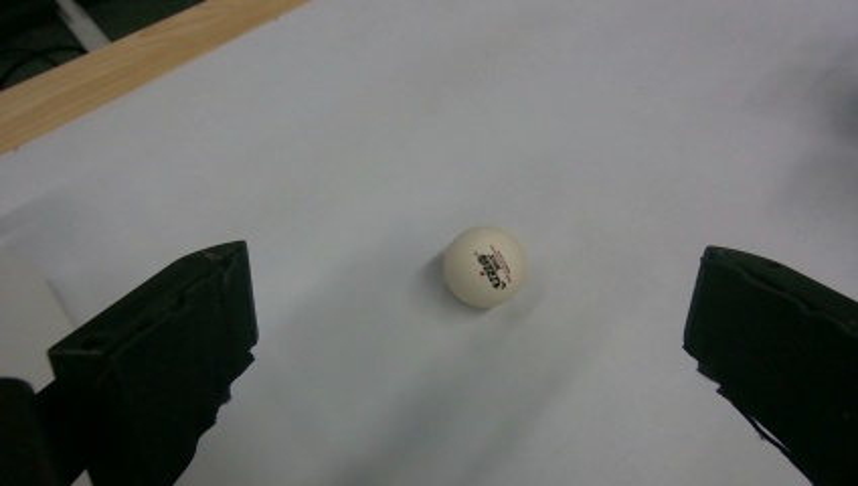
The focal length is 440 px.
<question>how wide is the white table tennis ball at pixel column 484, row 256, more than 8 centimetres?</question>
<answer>no</answer>
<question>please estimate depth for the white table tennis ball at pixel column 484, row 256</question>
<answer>0.199 metres</answer>
